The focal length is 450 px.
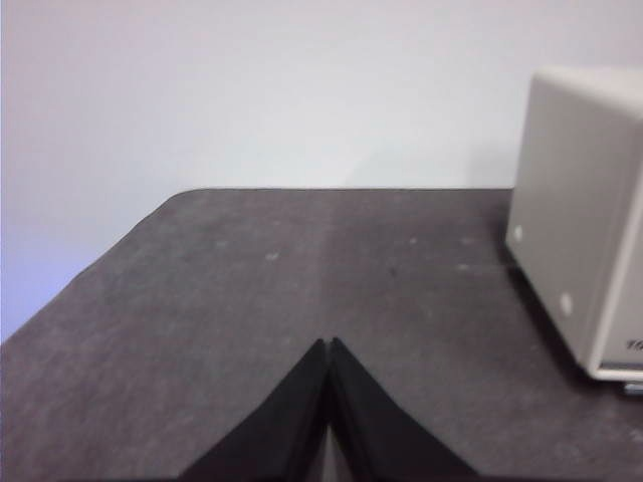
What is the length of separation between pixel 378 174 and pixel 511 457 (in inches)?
20.09

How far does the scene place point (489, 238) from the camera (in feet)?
1.849

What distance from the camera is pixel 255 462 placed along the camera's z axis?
71mm

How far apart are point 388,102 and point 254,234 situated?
0.935 feet

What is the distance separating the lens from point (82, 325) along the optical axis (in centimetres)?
42.1

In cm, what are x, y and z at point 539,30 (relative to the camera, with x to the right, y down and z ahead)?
(28.8, -29.1, 63.1)

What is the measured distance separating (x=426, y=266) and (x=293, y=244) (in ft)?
0.539

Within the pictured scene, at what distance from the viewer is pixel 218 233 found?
0.602 meters

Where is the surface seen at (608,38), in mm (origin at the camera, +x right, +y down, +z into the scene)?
(386, -281, 631)

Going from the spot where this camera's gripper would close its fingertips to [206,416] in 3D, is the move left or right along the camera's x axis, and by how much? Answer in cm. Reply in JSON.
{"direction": "left", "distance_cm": 8.7}

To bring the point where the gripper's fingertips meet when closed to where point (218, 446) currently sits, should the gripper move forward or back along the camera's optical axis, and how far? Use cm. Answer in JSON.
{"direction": "back", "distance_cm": 4.7}

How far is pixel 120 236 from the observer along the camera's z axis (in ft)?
2.593

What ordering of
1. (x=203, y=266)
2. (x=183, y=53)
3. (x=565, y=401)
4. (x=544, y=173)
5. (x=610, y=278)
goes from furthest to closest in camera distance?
(x=183, y=53) → (x=203, y=266) → (x=544, y=173) → (x=565, y=401) → (x=610, y=278)

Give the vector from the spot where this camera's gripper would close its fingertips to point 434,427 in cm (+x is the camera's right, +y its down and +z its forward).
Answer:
(6.9, 9.5, 18.3)

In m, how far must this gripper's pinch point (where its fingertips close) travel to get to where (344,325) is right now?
0.291

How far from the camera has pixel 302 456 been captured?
85mm

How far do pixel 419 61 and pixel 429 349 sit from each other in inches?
17.60

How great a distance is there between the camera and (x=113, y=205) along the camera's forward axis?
76.5 centimetres

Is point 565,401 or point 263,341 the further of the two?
point 263,341

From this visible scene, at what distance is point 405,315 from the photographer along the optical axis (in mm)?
422

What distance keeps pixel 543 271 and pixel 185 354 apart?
1.001 feet

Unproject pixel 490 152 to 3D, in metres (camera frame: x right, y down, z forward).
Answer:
(0.251, -0.139, 0.712)

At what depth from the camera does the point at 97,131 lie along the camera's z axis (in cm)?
71.0

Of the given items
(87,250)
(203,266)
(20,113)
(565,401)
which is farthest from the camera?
(87,250)

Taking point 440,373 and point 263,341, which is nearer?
point 440,373

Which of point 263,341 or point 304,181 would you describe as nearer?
point 263,341

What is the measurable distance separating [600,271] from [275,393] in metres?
0.264
